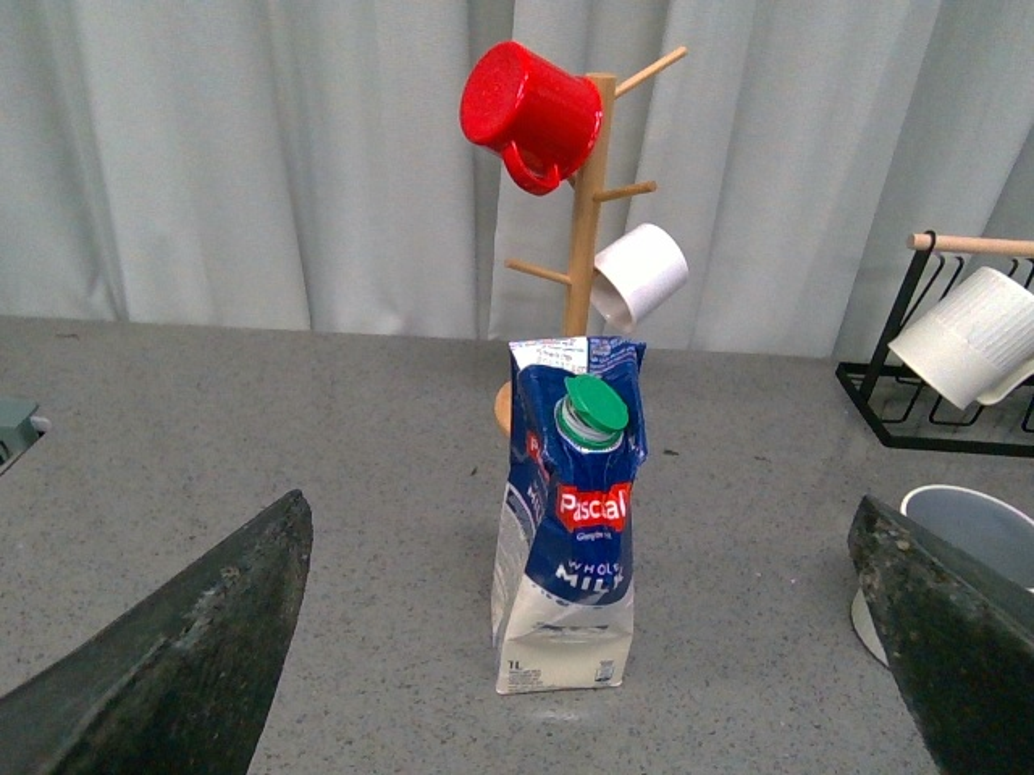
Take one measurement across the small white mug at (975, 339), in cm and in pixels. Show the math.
Actual size ≈ 9.7 cm
Opposite edges: (943, 299), (1014, 386)
Size in pixels = √((1014 − 943)² + (386 − 299)²) = 112 px
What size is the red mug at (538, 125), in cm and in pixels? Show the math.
Actual size ≈ 9.2 cm
Opposite edges: (466, 89), (591, 151)
Size in pixels = √((591 − 466)² + (151 − 89)²) = 140 px
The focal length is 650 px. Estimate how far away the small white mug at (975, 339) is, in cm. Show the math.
Distance from the camera = focal length × actual size / size in pixels = 650 × 9.7 / 112 = 56.3 cm
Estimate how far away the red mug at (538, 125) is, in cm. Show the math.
Distance from the camera = focal length × actual size / size in pixels = 650 × 9.2 / 140 = 42.7 cm
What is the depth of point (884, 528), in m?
0.09
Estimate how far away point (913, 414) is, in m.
0.63
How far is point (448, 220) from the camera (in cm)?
64.4
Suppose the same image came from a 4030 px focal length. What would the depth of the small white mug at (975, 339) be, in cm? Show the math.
Distance from the camera = focal length × actual size / size in pixels = 4030 × 9.7 / 112 = 349.0 cm
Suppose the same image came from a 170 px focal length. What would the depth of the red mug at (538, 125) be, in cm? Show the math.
Distance from the camera = focal length × actual size / size in pixels = 170 × 9.2 / 140 = 11.2 cm
